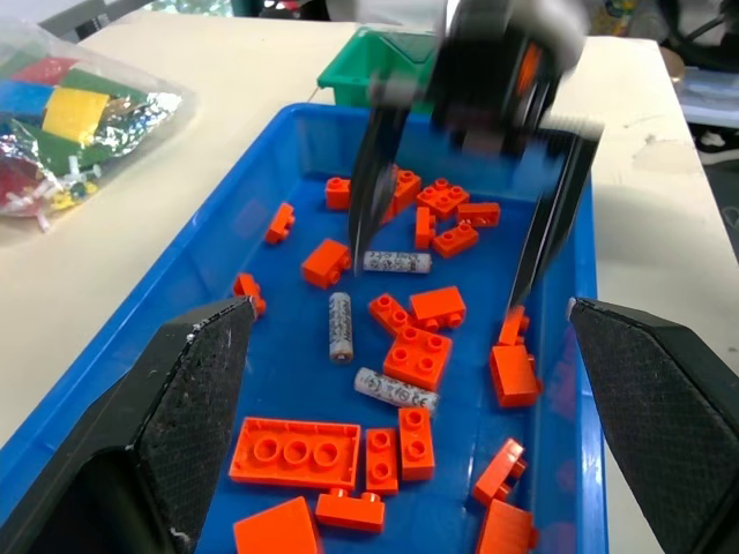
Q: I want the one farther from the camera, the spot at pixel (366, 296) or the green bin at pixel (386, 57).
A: the green bin at pixel (386, 57)
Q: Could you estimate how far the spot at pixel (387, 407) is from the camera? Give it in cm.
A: roughly 24.7 cm
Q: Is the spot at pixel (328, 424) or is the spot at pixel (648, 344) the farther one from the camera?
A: the spot at pixel (328, 424)
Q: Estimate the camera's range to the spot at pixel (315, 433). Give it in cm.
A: roughly 23.0 cm
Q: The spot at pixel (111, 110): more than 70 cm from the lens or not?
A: nope
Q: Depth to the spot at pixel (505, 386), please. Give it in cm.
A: roughly 23.8 cm
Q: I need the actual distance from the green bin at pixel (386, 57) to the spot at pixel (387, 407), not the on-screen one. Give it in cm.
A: roughly 35.8 cm
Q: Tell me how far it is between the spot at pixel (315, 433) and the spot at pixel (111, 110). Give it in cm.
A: roughly 37.8 cm
